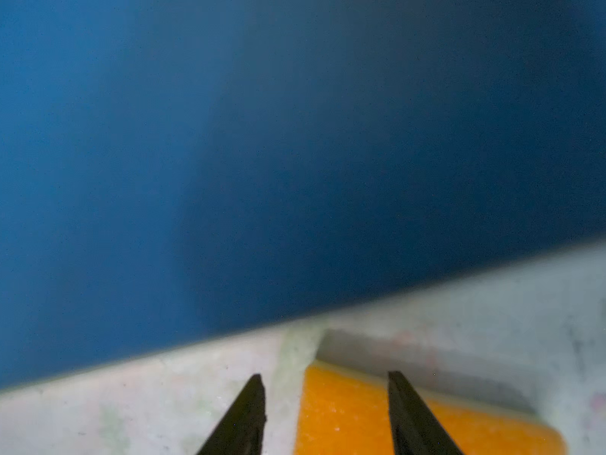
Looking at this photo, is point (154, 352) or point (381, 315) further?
point (154, 352)

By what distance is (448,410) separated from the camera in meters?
0.107

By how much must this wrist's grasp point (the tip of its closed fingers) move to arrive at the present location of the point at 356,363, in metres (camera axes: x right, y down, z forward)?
(0.024, 0.018, 0.049)

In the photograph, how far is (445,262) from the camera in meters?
0.137

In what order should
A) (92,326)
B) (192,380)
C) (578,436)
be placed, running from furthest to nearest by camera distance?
1. (92,326)
2. (192,380)
3. (578,436)

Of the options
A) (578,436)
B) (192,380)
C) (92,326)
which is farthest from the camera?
(92,326)

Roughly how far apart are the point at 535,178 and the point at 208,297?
0.206 m

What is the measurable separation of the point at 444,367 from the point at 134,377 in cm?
20.0

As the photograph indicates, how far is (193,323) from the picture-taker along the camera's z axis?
0.575 feet

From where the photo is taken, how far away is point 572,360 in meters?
0.112

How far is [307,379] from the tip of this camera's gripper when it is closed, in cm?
4.1

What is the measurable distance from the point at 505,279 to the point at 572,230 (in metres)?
0.041

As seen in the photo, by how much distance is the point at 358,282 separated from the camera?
0.149m

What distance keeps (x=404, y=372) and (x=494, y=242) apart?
0.271 feet

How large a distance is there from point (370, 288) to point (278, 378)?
0.075 metres

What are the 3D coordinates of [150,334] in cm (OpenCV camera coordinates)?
(-10.5, 7.0, 18.4)

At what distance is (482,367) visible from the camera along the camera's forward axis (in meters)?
0.123

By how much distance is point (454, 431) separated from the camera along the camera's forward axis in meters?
0.104

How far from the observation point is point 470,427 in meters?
0.103

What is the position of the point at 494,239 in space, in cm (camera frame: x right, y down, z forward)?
(10.5, 0.6, 13.2)

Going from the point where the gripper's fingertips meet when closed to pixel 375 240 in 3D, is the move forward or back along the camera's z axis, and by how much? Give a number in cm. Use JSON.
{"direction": "forward", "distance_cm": 5.7}

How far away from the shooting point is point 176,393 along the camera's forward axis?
0.557 feet

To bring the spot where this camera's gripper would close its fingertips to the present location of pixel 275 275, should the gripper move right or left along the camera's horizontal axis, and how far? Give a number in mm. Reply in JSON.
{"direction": "left", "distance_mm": 23}

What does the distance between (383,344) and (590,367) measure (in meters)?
0.097

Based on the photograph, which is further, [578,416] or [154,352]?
[154,352]

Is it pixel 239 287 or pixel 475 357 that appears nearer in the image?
pixel 475 357

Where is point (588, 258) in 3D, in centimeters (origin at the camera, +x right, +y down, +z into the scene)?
(14.6, 1.4, 11.9)
